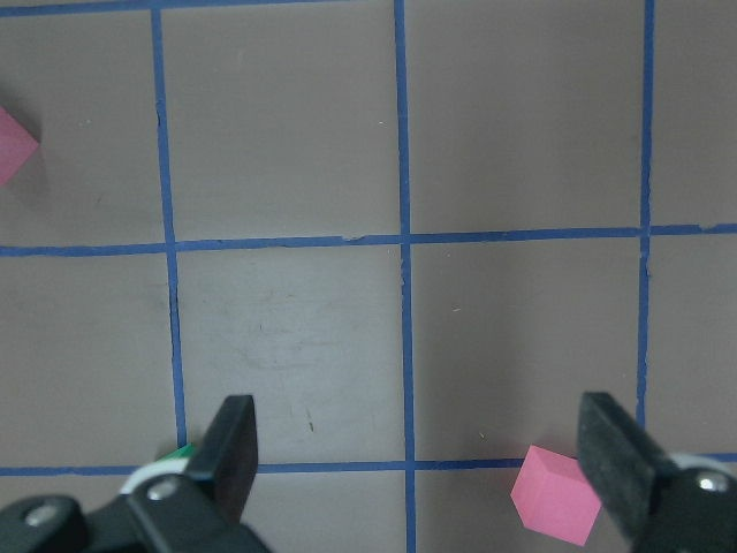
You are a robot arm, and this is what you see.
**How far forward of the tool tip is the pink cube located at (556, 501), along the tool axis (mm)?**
303 mm.

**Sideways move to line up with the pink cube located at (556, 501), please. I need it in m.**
Right: 0.148 m.

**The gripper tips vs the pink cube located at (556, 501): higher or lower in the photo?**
Higher.

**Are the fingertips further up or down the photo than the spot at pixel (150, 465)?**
Up.

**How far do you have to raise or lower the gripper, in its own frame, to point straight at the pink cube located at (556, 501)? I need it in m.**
Down: 0.239 m.

